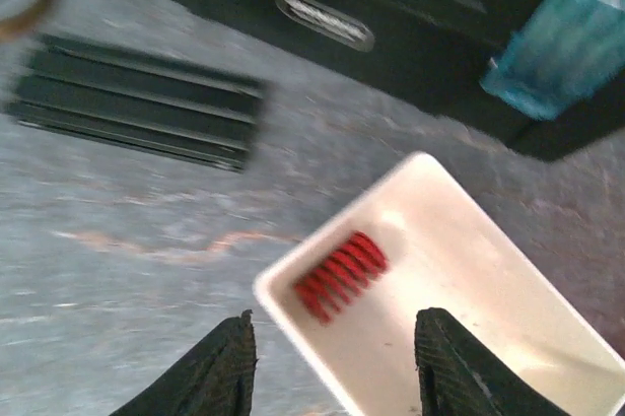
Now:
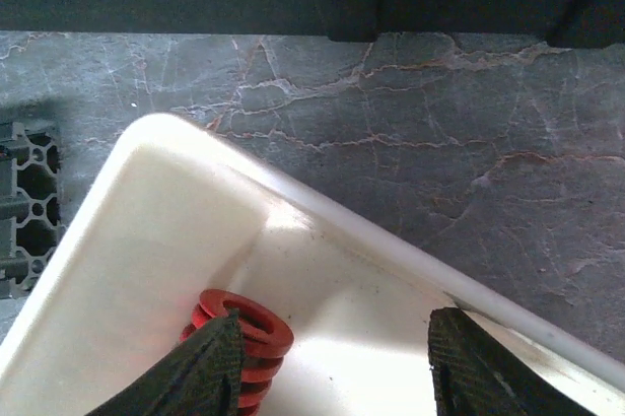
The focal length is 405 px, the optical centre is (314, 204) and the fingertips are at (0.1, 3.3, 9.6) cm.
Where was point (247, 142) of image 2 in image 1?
[364, 139]
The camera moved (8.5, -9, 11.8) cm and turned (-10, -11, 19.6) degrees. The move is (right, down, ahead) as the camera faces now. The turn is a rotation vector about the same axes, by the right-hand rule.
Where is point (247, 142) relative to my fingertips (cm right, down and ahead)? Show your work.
Match in image 1: (364, 139)
Lens distortion: small
Without the rotation = (364, 139) rotated by (10, 11, -19.6) degrees = (409, 32)
Parallax in x = 409 − 247 = 162 px
Pixels from centre = 409 − 314 = 95 px
Depth = (focal length × move right − pixels from centre × move ahead) / parallax = (405 × 8.5 − 95 × 11.8) / 162 = (3442.5 − 1121) / 162 = 2321.5 / 162 = 14.3 cm
Right of the camera = (x − centre x) × depth / focal length = (247 − 314) × 14.3 / 405 = -2.4 cm
Down from the camera = (y − centre y) × depth / focal length = (142 − 204) × 14.3 / 405 = -2.2 cm
Offset = (right, down, depth) − fingertips = (-2.4, -2.2, 14.3) − (0.1, 3.3, 9.6) = (-2.5, -5.5, 4.7) cm
Is that point where the fingertips would close? no
